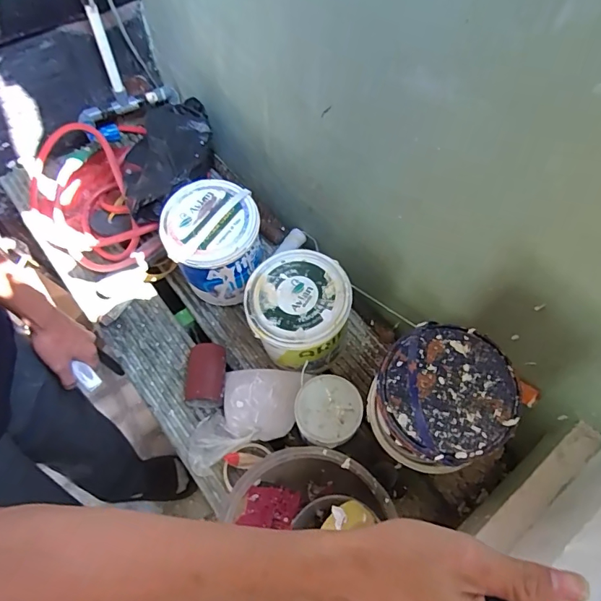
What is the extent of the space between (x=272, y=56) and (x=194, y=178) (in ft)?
0.883

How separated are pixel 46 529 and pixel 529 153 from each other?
0.506m

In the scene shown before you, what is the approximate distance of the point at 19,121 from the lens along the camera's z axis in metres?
1.006

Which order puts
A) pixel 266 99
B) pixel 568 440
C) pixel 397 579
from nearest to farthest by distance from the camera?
pixel 397 579 < pixel 568 440 < pixel 266 99

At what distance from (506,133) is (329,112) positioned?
287 millimetres

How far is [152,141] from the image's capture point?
0.889m

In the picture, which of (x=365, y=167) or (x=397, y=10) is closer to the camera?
(x=397, y=10)

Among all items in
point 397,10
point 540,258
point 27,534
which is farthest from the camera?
point 540,258

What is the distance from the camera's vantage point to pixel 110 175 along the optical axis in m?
1.072

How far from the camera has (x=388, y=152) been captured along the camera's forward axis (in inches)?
23.58

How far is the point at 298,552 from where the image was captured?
25.6cm

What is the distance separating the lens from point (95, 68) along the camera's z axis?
0.995 m

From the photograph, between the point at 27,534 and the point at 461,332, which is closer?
the point at 27,534

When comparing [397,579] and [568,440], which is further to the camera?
[568,440]

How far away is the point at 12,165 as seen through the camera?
3.490 ft

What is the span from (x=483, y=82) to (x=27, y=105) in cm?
98.6

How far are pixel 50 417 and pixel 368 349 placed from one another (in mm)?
563

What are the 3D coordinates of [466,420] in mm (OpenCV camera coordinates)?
(180, 130, 487)

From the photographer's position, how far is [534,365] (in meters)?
0.615

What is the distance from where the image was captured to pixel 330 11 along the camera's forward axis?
0.548 m

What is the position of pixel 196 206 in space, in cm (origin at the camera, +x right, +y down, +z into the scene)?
(-18.9, -17.0, 81.8)

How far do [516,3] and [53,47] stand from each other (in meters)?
0.925

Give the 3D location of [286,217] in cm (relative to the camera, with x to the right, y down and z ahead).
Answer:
(-3.1, -18.5, 99.7)
